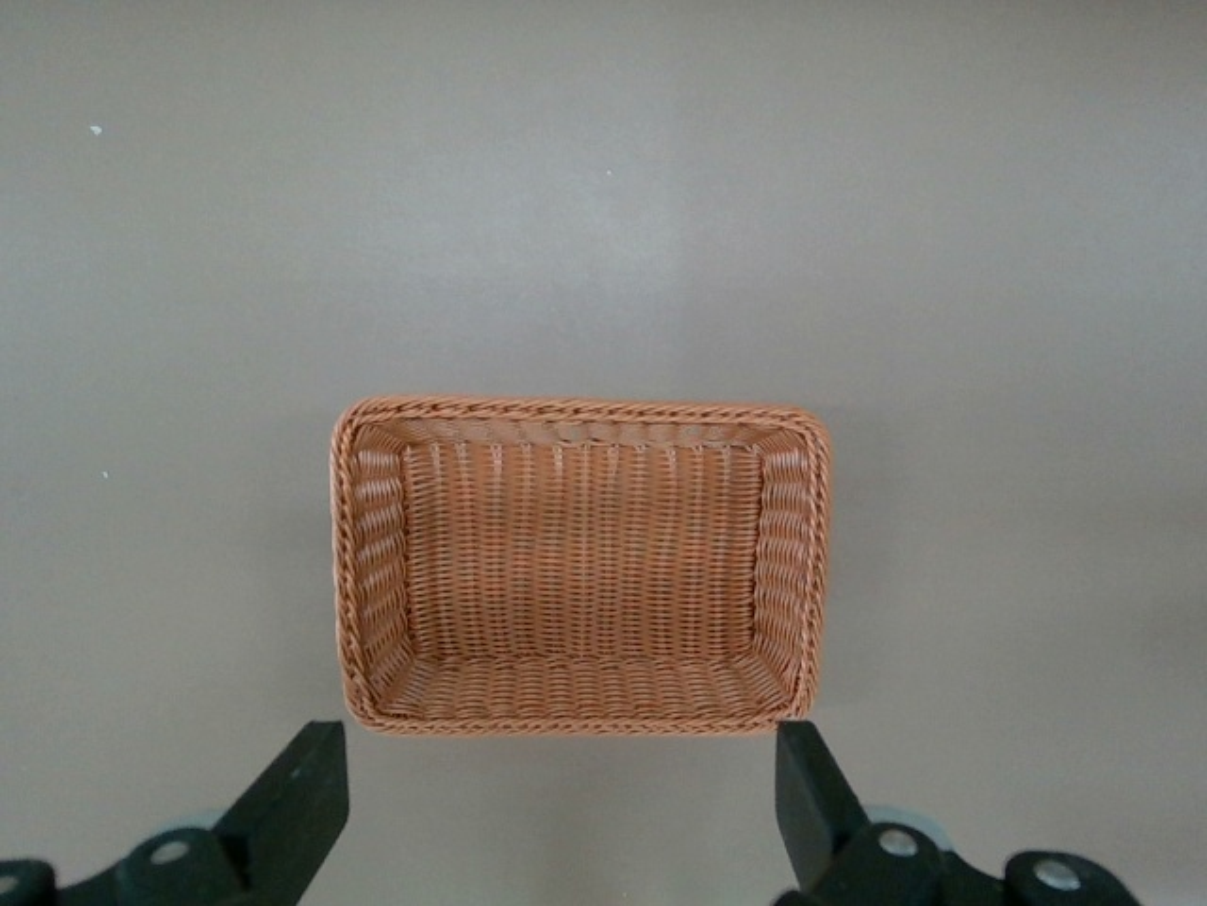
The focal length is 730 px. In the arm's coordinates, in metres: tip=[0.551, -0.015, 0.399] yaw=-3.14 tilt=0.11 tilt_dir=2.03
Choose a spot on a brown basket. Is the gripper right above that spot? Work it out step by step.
Brown basket: at (559, 565)
Spot straight below the gripper: (571, 449)
Error right in the picture ≈ -0.011 m
Error up in the picture ≈ -0.091 m
Picture right, in the arm's axes = (cos(yaw), sin(yaw)) = (cos(-3.14), sin(-3.14)) = (-1.000, -0.002)
Picture up, in the arm's axes = (-sin(yaw), cos(yaw)) = (0.002, -1.000)
Move = error right · picture right + error up · picture up = -0.011 · (-1.000, -0.002) + (-0.091) · (0.002, -1.000) = (0.011, 0.091) m
Goal = tip + move = (0.551, -0.015) + (0.011, 0.091) = (0.562, 0.076) m
Length of the move = √(0.011² + 0.091²) = 0.092 m
Lined up (within 0.02 m)? 0.092 ≥ 0.02, so no
